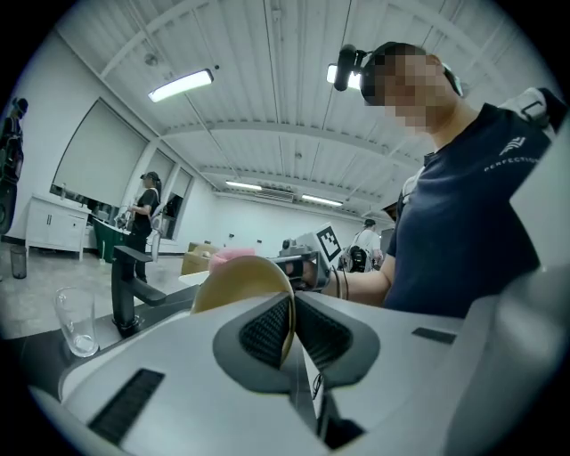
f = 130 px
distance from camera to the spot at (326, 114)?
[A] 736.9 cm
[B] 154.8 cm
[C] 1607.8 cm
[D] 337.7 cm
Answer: [B] 154.8 cm
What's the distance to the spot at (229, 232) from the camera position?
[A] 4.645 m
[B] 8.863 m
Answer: [A] 4.645 m
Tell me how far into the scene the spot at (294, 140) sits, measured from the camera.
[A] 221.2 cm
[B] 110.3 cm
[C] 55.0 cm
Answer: [A] 221.2 cm
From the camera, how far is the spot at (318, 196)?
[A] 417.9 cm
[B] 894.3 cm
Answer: [A] 417.9 cm
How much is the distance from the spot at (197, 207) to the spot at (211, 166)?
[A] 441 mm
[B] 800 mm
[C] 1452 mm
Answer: [C] 1452 mm
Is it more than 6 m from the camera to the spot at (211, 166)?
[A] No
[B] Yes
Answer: [A] No
